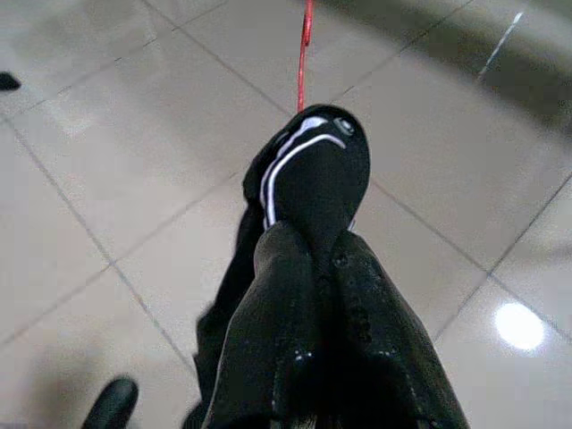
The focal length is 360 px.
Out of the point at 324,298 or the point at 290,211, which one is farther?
the point at 290,211

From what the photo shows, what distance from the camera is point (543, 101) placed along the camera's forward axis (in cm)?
98.0

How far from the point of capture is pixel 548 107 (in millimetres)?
968

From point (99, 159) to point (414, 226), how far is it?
2.518 feet

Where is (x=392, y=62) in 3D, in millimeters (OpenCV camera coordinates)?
(307, -432, 1051)

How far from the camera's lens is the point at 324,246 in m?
0.083

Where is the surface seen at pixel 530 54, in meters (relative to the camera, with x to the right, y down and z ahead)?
(0.726, -0.468, 1.079)

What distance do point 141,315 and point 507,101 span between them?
41.48 inches

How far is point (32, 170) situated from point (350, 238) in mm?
1034

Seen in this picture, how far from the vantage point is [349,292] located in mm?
65

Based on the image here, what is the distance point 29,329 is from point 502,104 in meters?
1.241

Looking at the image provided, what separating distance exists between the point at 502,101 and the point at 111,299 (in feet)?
3.569

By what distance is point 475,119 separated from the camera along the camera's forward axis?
3.098ft

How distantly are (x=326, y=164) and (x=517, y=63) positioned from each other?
1.221 metres

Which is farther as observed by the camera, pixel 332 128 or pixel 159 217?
pixel 159 217

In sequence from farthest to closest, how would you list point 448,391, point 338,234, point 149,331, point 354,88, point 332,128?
point 354,88
point 149,331
point 332,128
point 338,234
point 448,391

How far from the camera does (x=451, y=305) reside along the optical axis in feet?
2.368

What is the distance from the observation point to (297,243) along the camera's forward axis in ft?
0.263

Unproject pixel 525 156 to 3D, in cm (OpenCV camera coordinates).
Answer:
(58.9, -13.3, 89.3)

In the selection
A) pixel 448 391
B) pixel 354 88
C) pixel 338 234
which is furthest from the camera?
pixel 354 88

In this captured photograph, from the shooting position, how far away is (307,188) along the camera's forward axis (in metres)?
0.106

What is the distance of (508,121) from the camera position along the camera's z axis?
940mm
